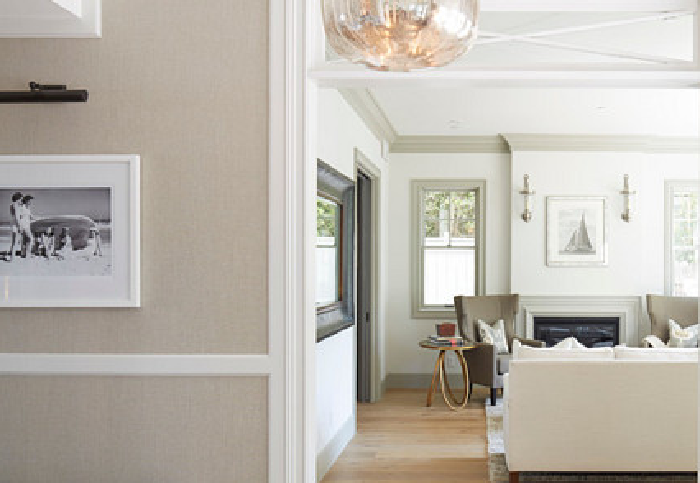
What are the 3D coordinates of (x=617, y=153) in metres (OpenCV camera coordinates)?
(2.77, -0.91, 8.21)

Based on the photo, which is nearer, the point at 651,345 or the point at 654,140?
the point at 651,345

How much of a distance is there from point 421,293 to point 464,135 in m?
1.71

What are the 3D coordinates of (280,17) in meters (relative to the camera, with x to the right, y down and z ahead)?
(-0.27, -0.87, 3.14)

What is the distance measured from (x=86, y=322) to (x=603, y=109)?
5137 mm

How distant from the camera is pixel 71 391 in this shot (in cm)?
317

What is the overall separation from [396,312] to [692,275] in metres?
3.13

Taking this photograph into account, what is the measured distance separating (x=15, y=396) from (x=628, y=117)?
19.3 ft

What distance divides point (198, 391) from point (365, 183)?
455 centimetres

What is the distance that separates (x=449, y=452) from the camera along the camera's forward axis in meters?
5.42

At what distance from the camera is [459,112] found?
7.00 metres

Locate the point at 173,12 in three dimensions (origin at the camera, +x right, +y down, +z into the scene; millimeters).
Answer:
(-696, -903, 3190)

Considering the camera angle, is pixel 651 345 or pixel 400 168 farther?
pixel 400 168

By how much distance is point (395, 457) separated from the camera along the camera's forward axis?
5301 mm

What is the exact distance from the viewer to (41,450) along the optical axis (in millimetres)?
3174

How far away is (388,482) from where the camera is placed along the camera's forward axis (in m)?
4.72

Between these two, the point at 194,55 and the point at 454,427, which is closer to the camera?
the point at 194,55

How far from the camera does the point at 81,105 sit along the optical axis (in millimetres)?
3187

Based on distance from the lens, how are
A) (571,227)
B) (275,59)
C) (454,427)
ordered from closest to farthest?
1. (275,59)
2. (454,427)
3. (571,227)

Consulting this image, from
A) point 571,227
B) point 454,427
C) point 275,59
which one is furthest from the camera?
point 571,227

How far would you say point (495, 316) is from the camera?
7932mm

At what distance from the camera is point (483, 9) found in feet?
10.3

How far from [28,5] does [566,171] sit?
6229 millimetres
